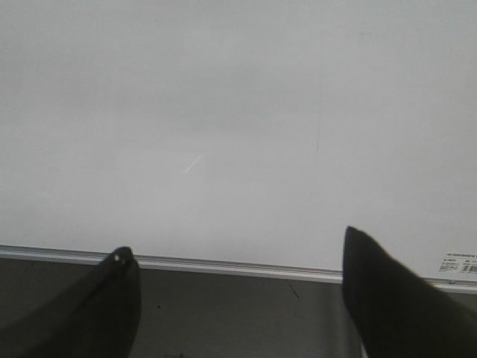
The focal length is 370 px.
Is the target, the small printed label located at column 458, row 262, left or right of where the fingers are? Answer in a sentence.
Compared with the jaws, the small printed label located at column 458, row 262 is off to the right.
How far is the small printed label located at column 458, row 262 beyond where the jaws currently end, along the gripper axis? Answer in a sentence.
Depth-wise, along the approach, the small printed label located at column 458, row 262 lies in front of the fingers by 23.5 centimetres.
